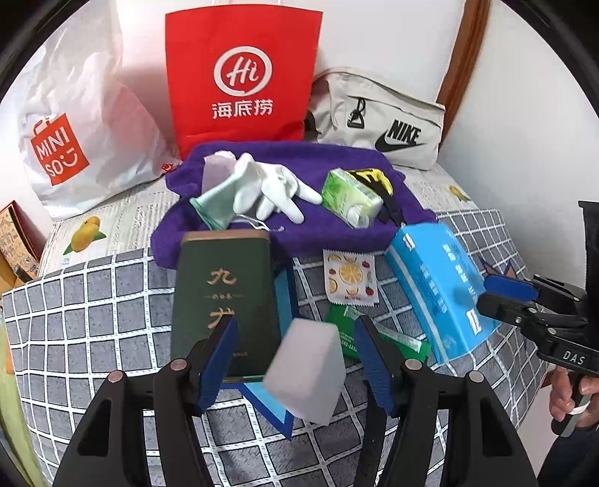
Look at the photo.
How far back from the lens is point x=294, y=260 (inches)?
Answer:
10.0 in
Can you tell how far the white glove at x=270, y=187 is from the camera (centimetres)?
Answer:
24.8 cm
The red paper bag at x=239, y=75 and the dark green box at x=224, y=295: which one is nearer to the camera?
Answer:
the dark green box
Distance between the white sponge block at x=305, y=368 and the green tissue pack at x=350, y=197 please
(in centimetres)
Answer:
20.8 cm
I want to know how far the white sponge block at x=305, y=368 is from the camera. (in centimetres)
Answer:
11.4 cm
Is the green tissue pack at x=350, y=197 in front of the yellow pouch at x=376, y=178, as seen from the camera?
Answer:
yes
